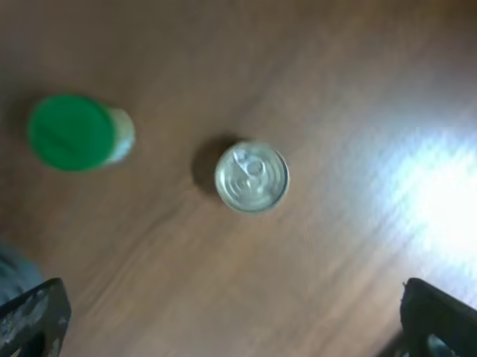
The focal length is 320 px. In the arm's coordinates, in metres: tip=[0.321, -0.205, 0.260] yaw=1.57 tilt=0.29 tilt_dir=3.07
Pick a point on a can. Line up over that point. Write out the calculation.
Can: at (252, 170)
Going straight down, the gripper lands at: (233, 177)
Gap right in the picture ≈ 0.019 m
Gap up in the picture ≈ 0.008 m
Picture right, in the arm's axes = (cos(yaw), sin(yaw)) = (cos(1.57), sin(1.57)) = (0.001, 1.000)
Picture up, in the arm's axes = (-sin(yaw), cos(yaw)) = (-1.000, 0.001)
Move = gap right × picture right + gap up × picture up = 0.019 × (0.001, 1.000) + 0.008 × (-1.000, 0.001) = (-0.008, 0.019) m
New position = tip + move = (0.321, -0.205) + (-0.008, 0.019) = (0.313, -0.186) m
Distance to move = √((-0.008)² + 0.019²) = 0.021 m
Lined up before moving (within 0.02 m)? 0.021 ≥ 0.02, so no
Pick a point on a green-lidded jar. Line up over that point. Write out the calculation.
Green-lidded jar: at (79, 130)
Going straight down, the gripper lands at: (233, 177)
Gap right in the picture ≈ -0.132 m
Gap up in the picture ≈ 0.047 m
Picture right, in the arm's axes = (cos(yaw), sin(yaw)) = (cos(1.57), sin(1.57)) = (0.001, 1.000)
Picture up, in the arm's axes = (-sin(yaw), cos(yaw)) = (-1.000, 0.001)
Move = gap right × picture right + gap up × picture up = -0.132 × (0.001, 1.000) + 0.047 × (-1.000, 0.001) = (-0.047, -0.132) m
New position = tip + move = (0.321, -0.205) + (-0.047, -0.132) = (0.274, -0.337) m
Distance to move = √((-0.047)² + (-0.132)²) = 0.140 m
Lined up before moving (within 0.02 m)? 0.140 ≥ 0.02, so no
